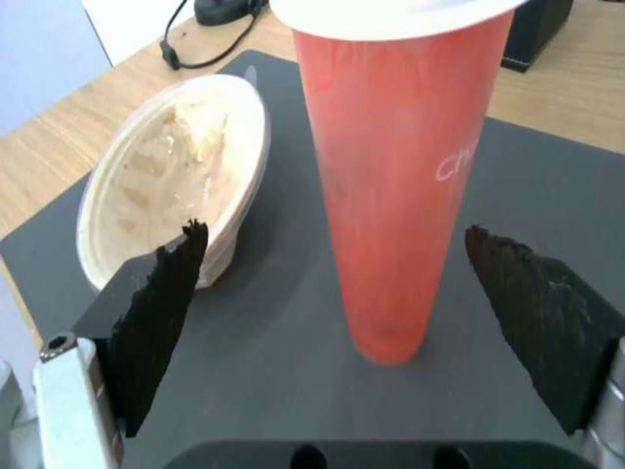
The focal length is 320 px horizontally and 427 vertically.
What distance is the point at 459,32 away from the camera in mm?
82

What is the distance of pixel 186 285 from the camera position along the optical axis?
0.106 meters

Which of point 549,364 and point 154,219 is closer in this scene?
point 549,364

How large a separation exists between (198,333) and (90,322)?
18.8cm

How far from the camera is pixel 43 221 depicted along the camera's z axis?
0.364m

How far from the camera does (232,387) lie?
0.227 meters

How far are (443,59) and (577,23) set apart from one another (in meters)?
0.487

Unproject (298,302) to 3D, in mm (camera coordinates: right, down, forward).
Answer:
(-12, 41, 255)

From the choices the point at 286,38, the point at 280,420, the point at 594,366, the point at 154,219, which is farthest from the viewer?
the point at 286,38

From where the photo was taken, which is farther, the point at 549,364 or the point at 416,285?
the point at 416,285

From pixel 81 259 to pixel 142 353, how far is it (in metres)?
0.179

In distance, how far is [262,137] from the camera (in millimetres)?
261

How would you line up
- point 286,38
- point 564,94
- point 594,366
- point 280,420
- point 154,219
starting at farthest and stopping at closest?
point 286,38 > point 564,94 > point 154,219 > point 280,420 > point 594,366

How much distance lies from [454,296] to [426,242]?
0.385 feet

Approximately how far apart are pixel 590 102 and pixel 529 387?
0.270m

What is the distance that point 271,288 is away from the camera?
0.873 ft

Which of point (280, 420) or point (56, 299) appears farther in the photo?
point (56, 299)

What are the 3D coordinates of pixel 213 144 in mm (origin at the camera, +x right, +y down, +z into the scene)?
(-103, -70, 330)

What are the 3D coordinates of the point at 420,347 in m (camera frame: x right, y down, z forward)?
(0.075, 0.059, 0.219)

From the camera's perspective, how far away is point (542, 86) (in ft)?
1.166

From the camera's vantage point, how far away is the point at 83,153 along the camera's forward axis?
0.431m

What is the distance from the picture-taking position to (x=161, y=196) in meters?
0.297

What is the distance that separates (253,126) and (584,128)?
323 mm
